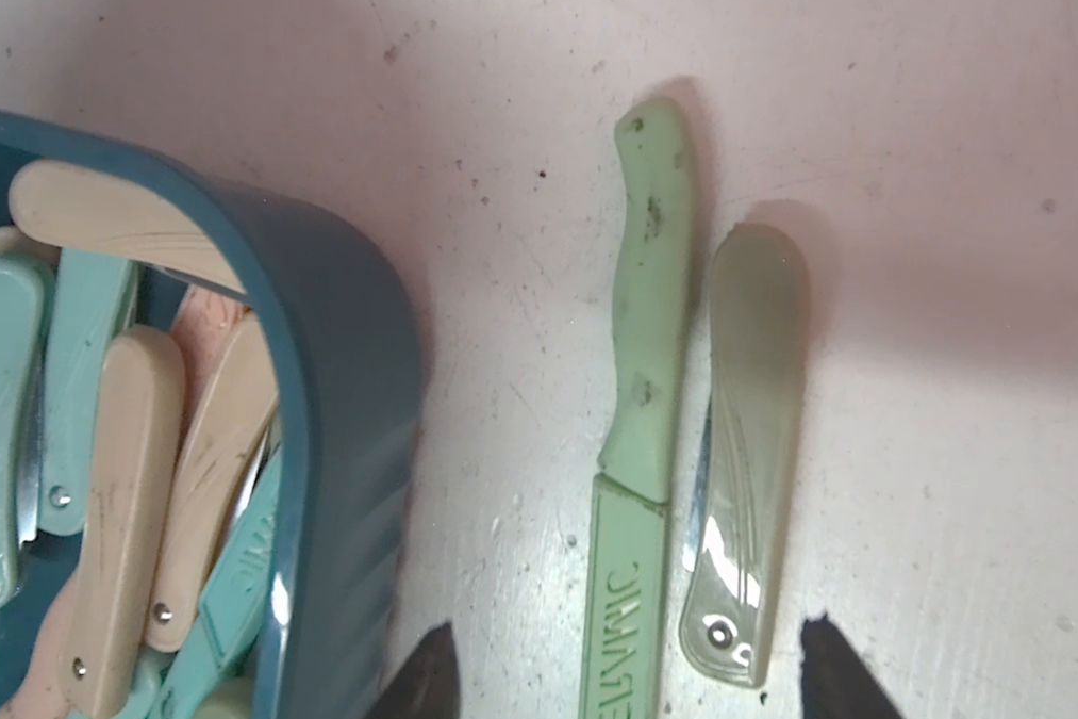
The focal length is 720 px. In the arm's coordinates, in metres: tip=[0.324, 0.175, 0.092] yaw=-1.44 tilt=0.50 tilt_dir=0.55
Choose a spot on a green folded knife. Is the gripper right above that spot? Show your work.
Green folded knife: pixel (744, 437)
Spot straight below the gripper: (717, 490)
Error right in the image ≈ 0.007 m
Error up in the image ≈ 0.012 m
Image right, in the arm's axes = (cos(yaw), sin(yaw)) = (cos(-1.44), sin(-1.44)) = (0.130, -0.991)
Image up, in the arm's axes = (-sin(yaw), cos(yaw)) = (0.991, 0.130)
Move = error right × image right + error up × image up = 0.007 × (0.130, -0.991) + 0.012 × (0.991, 0.130) = (0.013, -0.005) m
Goal = tip + move = (0.324, 0.175) + (0.013, -0.005) = (0.337, 0.170) m
Distance to move = √(0.013² + (-0.005)²) = 0.014 m
Lined up (within 0.02 m)? 0.014 < 0.02, so yes
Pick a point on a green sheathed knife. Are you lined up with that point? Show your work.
Green sheathed knife: pixel (651, 304)
Spot straight below the gripper: (717, 490)
Error right in the image ≈ -0.015 m
Error up in the image ≈ 0.040 m
Image right, in the arm's axes = (cos(yaw), sin(yaw)) = (cos(-1.44), sin(-1.44)) = (0.130, -0.991)
Image up, in the arm's axes = (-sin(yaw), cos(yaw)) = (0.991, 0.130)
Move = error right × image right + error up × image up = -0.015 × (0.130, -0.991) + 0.040 × (0.991, 0.130) = (0.038, 0.020) m
Goal = tip + move = (0.324, 0.175) + (0.038, 0.020) = (0.362, 0.195) m
Distance to move = √(0.038² + 0.020²) = 0.043 m
Lined up (within 0.02 m)? 0.043 ≥ 0.02, so no
